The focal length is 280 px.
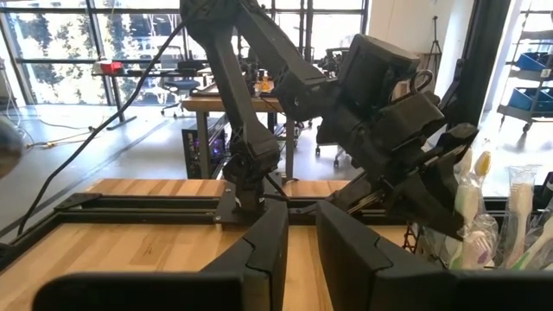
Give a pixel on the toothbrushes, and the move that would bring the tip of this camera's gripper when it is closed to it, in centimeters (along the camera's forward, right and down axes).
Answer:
(469,200), offset (15.0, 16.9, 2.1)

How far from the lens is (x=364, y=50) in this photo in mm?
299

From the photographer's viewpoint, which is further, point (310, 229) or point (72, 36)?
point (72, 36)

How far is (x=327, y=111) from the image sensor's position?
1.157 feet

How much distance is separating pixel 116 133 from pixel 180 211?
391.1 centimetres

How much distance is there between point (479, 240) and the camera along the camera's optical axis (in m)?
0.249

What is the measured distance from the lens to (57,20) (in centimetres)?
396.1

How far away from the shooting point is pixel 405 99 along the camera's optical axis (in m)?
0.265

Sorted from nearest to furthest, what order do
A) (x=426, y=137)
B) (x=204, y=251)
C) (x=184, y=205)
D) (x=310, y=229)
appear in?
1. (x=426, y=137)
2. (x=204, y=251)
3. (x=310, y=229)
4. (x=184, y=205)

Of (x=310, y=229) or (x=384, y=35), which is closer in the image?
(x=310, y=229)

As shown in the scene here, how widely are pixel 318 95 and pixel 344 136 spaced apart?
61mm

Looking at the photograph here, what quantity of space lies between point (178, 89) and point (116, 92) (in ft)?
2.844

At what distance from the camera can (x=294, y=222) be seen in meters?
0.524

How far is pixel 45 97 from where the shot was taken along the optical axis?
436.1 centimetres

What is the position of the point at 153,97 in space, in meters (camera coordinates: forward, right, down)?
(4.404, -1.975, -0.963)

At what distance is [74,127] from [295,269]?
446.1 cm

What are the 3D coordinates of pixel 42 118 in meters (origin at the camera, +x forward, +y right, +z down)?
(4.085, -3.478, -0.581)

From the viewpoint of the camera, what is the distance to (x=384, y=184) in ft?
0.943
